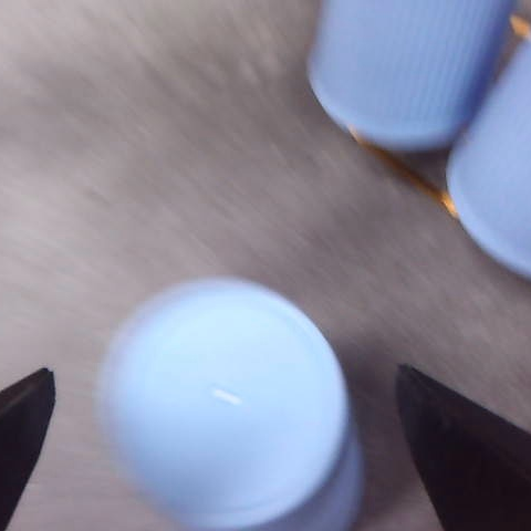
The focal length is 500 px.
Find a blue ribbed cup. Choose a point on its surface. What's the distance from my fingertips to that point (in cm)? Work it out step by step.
Where the fingertips would meet: pixel (228, 383), depth ≈ 12.3 cm
Blue ribbed cup: pixel (401, 71), depth ≈ 19.8 cm
Forward = object depth − fingertip depth = 19.8 − 12.3 = 7.5 cm
Right of the fingertips ≈ 6.9 cm
Down from the fingertips ≈ -10.6 cm
Total distance = √(forward² + right² + down²) = √(7.5² + 6.9² + (-10.6)²) = 14.7 cm
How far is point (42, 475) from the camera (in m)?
0.216
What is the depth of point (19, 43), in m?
0.346
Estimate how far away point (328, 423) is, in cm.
10.8
